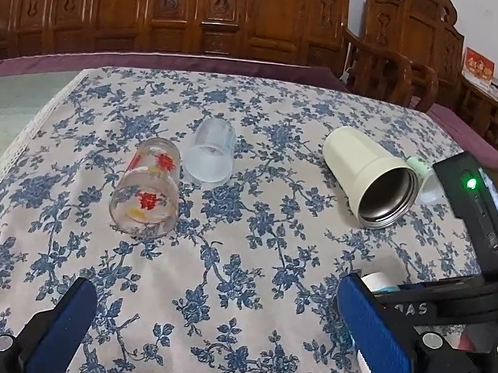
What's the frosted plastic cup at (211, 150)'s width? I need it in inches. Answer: My estimate is 2.1 inches.
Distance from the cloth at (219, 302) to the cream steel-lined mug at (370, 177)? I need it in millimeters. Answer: It's about 204 millimeters.
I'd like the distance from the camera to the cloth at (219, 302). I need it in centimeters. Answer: Estimated at 24.9 centimeters.
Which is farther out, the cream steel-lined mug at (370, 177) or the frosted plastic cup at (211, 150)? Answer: That's the frosted plastic cup.
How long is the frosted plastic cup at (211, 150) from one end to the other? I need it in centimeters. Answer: I'd say 8.6 centimeters.
